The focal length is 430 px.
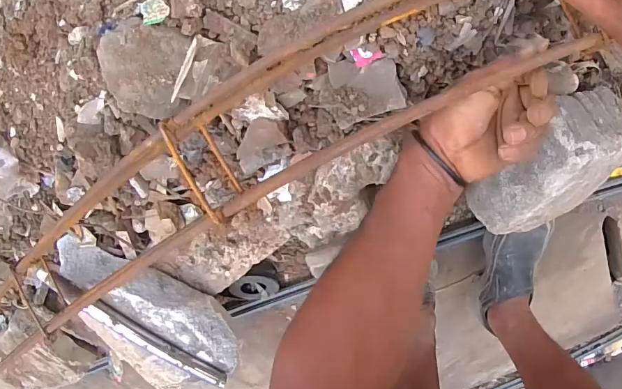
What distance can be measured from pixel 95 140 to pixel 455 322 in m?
0.669

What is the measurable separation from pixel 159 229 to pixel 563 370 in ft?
1.811

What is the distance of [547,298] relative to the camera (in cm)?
71.9

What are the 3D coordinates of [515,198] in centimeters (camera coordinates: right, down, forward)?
(20.8, 0.3, 40.4)

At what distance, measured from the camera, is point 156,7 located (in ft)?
1.046

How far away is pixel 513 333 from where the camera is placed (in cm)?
56.1

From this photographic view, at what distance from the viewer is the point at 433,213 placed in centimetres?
32.8

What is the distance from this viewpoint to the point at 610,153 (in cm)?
35.1

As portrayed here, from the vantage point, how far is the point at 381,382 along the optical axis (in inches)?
11.38

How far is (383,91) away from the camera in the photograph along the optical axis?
0.372 m

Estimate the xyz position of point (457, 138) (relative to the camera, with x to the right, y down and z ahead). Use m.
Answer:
(0.112, -0.044, 0.318)

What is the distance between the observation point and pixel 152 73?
1.178 ft

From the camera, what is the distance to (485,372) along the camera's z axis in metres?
0.849

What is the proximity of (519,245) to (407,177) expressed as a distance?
0.325 metres

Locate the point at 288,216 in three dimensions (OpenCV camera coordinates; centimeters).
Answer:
(-2.7, 2.6, 51.1)
